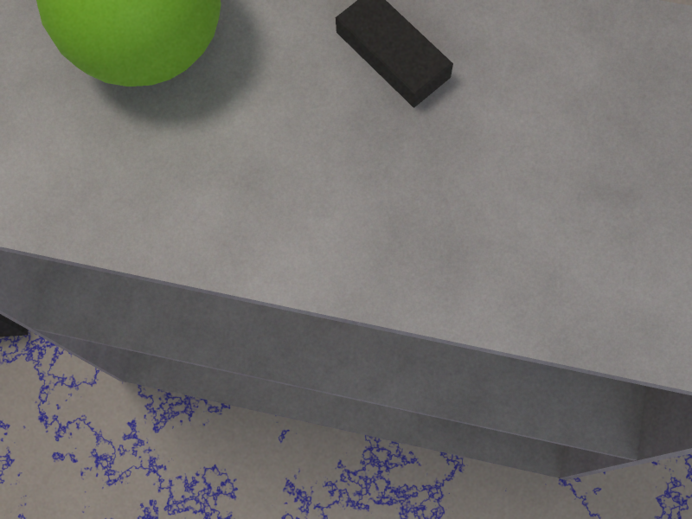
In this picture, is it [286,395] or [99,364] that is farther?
[286,395]

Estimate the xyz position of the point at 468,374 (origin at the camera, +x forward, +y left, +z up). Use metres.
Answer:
(0.628, -0.092, -0.087)

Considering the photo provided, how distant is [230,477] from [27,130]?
0.540m

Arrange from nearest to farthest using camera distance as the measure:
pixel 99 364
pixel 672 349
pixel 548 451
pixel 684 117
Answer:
pixel 672 349
pixel 684 117
pixel 99 364
pixel 548 451

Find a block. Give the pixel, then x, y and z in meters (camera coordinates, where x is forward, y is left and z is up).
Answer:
(394,48), at (0.404, -0.023, 0.102)

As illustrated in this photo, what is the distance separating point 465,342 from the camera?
37.6 cm

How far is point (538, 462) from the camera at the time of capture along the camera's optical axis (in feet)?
2.809

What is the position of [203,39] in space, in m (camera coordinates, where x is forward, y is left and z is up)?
(0.384, 0.065, 0.101)

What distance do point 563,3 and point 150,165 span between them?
0.224 meters

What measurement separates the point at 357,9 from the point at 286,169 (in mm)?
87

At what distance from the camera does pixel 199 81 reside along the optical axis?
1.373 ft

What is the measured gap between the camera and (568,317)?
0.378 m

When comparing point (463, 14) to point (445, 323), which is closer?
point (445, 323)

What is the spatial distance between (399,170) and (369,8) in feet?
0.272

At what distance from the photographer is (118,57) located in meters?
0.367

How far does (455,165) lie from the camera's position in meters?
0.401

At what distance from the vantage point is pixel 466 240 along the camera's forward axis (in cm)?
39.0

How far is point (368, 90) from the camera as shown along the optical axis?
415mm
